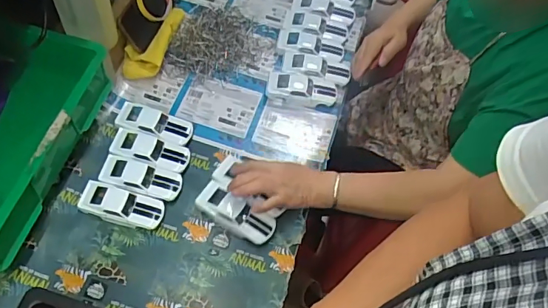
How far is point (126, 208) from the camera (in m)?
0.698
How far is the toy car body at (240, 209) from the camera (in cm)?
71.9
